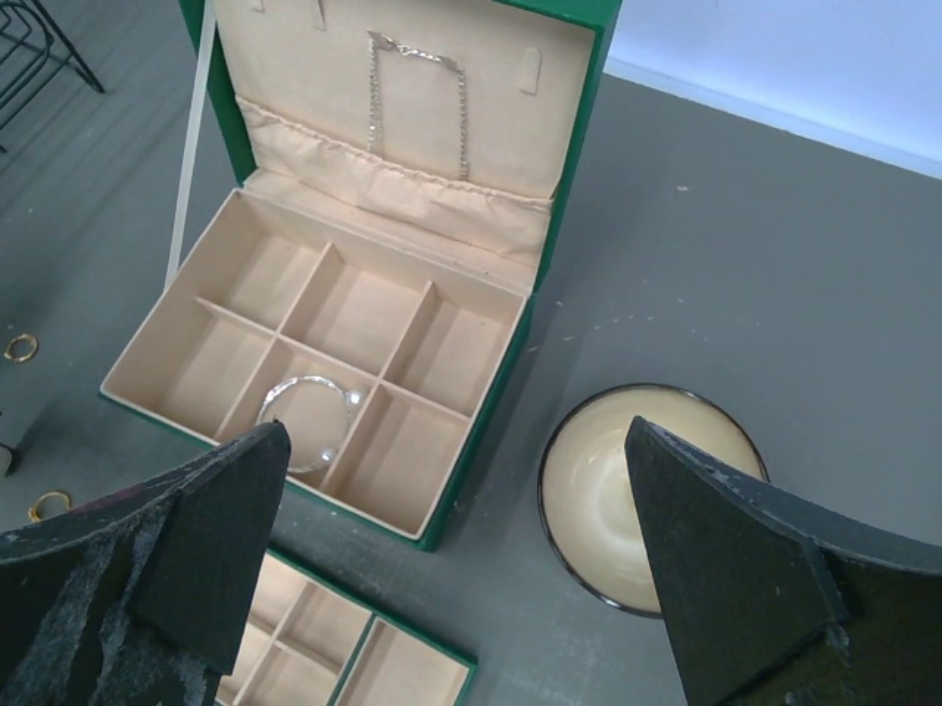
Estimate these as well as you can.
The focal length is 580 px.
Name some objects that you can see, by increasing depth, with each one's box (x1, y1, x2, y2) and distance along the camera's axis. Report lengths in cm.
1. silver chain necklace: [368, 31, 470, 181], 30.0 cm
2. green jewelry box: [102, 0, 620, 550], 35.5 cm
3. green jewelry box: [216, 550, 477, 706], 35.7 cm
4. beige bowl: [539, 384, 767, 615], 36.4 cm
5. silver bracelet: [256, 375, 366, 475], 40.0 cm

